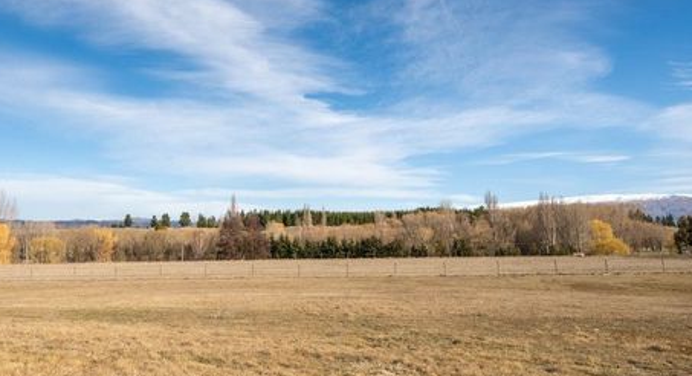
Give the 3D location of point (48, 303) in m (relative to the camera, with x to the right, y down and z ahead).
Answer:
(-19.31, 7.61, 34.28)

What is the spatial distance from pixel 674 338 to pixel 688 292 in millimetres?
23792

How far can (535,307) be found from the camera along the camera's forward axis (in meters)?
33.1

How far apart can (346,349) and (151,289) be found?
31761mm

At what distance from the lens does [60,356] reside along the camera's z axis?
1594cm

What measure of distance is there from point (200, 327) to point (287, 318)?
4.96 meters

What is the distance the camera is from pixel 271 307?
105ft

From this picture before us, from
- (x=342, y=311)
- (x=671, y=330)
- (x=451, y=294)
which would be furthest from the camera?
(x=451, y=294)

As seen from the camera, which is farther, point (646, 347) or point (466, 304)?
point (466, 304)

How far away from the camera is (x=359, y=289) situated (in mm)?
47069

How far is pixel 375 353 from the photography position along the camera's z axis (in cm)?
1861

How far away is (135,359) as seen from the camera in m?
16.1

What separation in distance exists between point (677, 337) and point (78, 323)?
23286mm

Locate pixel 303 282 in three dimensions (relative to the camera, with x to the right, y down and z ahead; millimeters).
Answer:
(-4734, 9128, 56525)

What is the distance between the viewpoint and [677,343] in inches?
877

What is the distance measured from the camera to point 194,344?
1898 centimetres

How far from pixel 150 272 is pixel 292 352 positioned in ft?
191

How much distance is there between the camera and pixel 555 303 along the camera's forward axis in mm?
36068

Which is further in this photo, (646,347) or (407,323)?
(407,323)

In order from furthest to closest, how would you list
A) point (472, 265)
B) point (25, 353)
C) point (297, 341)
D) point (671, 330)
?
point (472, 265) → point (671, 330) → point (297, 341) → point (25, 353)

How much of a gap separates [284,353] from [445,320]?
36.4ft

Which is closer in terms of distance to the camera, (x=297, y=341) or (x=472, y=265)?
(x=297, y=341)

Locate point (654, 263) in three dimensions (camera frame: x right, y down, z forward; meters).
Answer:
(36.72, 9.17, 82.45)
